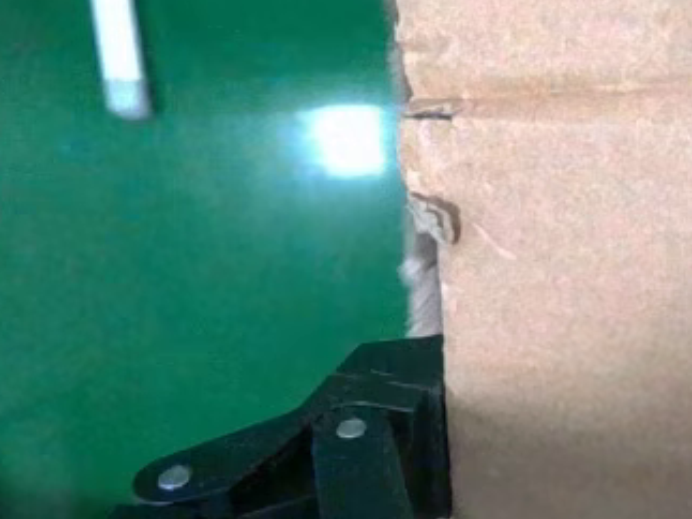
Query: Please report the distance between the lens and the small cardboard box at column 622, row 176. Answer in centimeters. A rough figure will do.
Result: 11 cm
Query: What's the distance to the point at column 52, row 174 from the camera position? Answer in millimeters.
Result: 1834 mm
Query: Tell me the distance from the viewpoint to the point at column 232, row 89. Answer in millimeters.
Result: 1573 mm
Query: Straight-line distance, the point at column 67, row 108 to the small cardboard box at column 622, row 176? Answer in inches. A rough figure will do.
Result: 69 in
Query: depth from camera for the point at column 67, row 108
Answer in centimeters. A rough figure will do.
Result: 176 cm
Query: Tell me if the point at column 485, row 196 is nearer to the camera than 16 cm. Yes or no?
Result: yes
